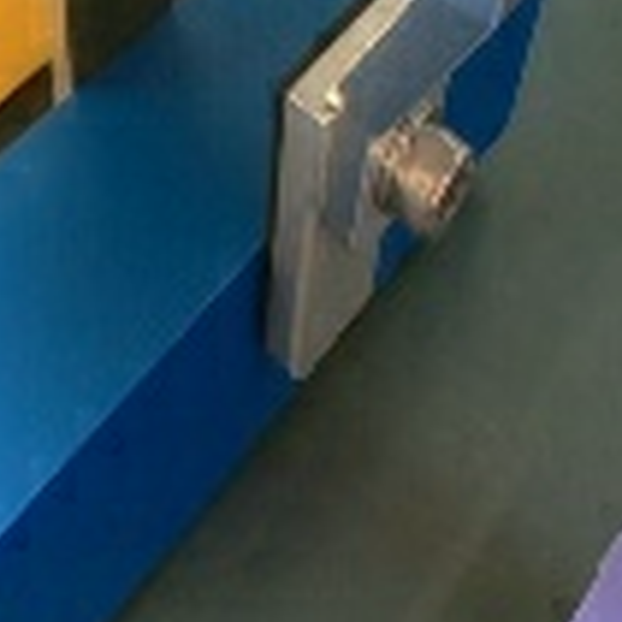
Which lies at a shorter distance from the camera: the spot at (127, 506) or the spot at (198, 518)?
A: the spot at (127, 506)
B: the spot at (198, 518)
A
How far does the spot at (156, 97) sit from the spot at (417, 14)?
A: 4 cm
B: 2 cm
A
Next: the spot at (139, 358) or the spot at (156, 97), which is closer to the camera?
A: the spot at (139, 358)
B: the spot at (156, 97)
A
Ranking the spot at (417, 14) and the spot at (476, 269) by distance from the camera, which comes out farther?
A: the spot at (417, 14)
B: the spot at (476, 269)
B
